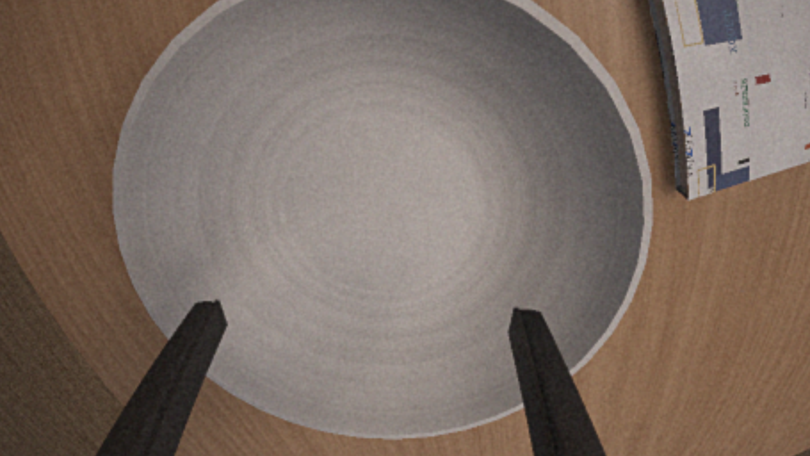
Which is the shorter reach from the fingertips, the bowl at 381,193 or the book?
The answer is the bowl.
Would moving the gripper 4 cm in its pointing direction leave it still before pixel 805,227? (Y/N)
Y
left/right distance from the fingertips to pixel 805,227
Should be 22.3 cm right.
What's the distance from the claw tips to pixel 609,59?
Approximately 12.3 cm.
